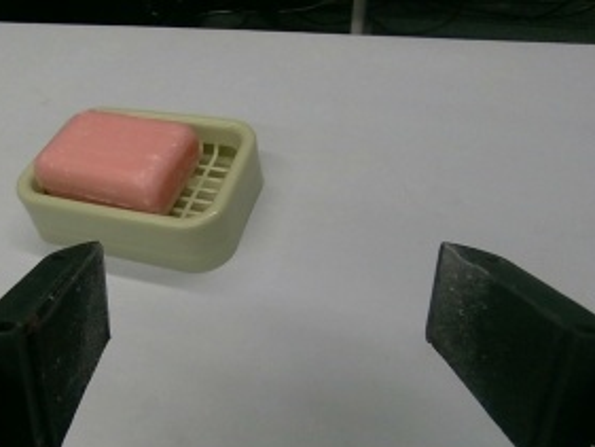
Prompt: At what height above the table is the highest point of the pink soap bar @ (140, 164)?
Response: 4.7 centimeters.

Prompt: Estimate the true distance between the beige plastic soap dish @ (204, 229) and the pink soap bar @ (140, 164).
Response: 4.7 centimeters.

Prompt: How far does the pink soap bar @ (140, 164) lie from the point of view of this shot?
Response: 22.8 centimeters.

